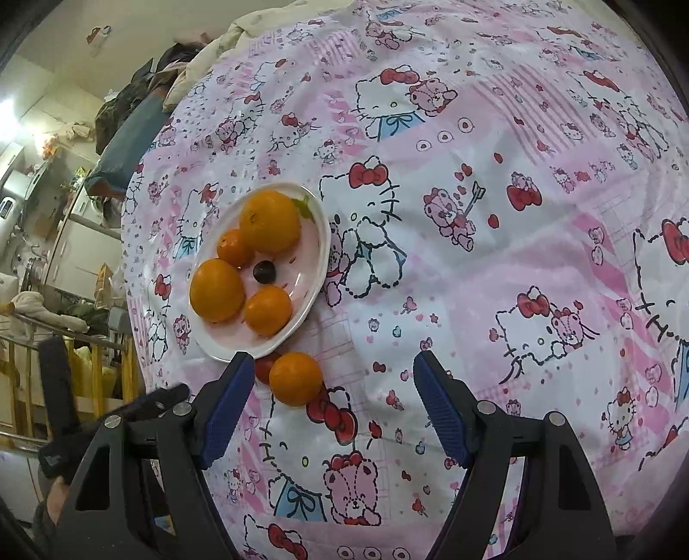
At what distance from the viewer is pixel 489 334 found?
14.7 cm

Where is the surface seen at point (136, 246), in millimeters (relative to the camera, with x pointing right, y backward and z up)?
(-404, -430, 83)

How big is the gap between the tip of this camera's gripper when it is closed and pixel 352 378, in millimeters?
67

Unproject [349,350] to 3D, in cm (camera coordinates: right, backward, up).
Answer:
(1.1, -19.2, -4.7)

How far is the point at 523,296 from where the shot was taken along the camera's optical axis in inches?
5.71

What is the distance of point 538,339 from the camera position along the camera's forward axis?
0.13m

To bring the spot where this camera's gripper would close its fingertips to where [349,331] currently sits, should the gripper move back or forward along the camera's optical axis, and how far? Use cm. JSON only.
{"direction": "forward", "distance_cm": 6.5}

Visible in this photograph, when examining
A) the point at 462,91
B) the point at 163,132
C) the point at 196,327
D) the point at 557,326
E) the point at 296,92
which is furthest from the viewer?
the point at 163,132

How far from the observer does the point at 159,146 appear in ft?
1.43

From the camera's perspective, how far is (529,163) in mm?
149

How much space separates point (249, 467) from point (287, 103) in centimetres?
46.9

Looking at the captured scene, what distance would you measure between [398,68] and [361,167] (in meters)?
0.17

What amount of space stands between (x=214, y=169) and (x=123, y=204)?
0.25 meters

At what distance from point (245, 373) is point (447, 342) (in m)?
0.13

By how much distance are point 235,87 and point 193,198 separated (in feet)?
0.88

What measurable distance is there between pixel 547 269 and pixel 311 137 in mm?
286

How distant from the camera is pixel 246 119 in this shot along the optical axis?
37.6cm

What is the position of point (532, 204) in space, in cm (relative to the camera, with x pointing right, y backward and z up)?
(14.6, -14.9, 6.0)

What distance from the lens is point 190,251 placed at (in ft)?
1.11

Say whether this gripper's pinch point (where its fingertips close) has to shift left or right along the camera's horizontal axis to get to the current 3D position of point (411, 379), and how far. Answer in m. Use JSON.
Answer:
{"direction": "right", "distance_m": 0.050}

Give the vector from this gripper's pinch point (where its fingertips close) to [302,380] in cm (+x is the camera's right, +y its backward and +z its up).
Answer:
(-2.4, -5.6, -3.2)

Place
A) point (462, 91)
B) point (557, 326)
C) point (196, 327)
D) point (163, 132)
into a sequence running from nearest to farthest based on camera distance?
point (557, 326)
point (462, 91)
point (196, 327)
point (163, 132)

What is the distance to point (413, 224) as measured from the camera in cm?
19.1

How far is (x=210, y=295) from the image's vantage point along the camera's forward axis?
9.40 inches

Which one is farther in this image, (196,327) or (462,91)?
(196,327)

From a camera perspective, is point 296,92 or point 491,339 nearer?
point 491,339

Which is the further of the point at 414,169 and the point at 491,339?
the point at 414,169
